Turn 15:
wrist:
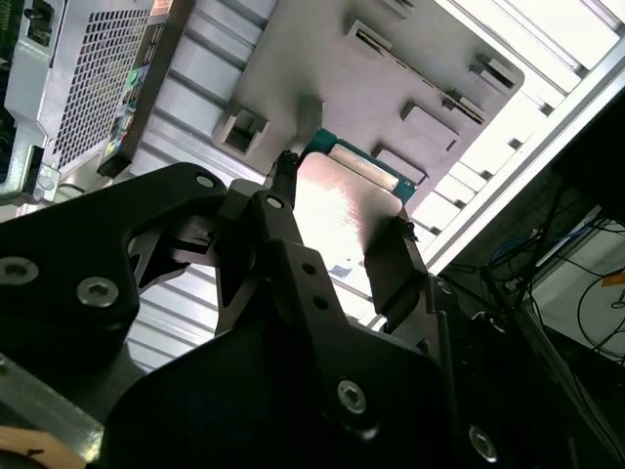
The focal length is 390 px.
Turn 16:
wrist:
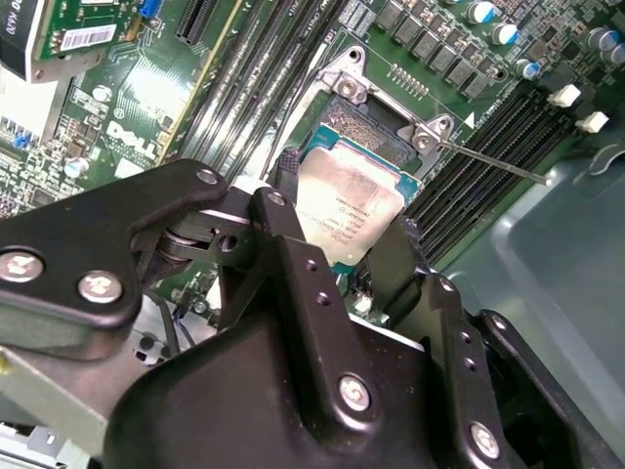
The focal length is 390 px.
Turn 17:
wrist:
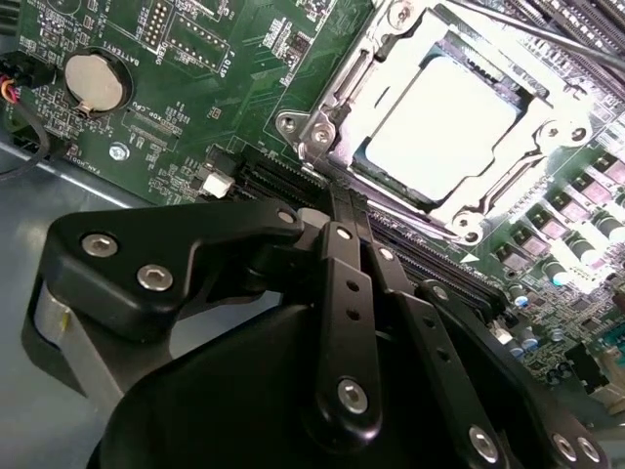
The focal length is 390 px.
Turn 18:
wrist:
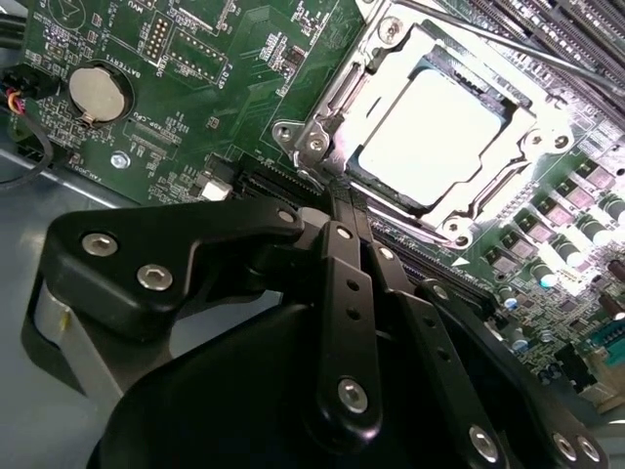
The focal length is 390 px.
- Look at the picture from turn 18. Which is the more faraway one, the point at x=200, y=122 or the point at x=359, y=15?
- the point at x=200, y=122
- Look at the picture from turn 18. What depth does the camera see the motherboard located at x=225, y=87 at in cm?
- 14.4 centimeters
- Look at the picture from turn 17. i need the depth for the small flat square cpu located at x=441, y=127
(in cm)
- 13.7 centimeters
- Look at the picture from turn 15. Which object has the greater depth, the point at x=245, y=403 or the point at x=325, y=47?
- the point at x=325, y=47
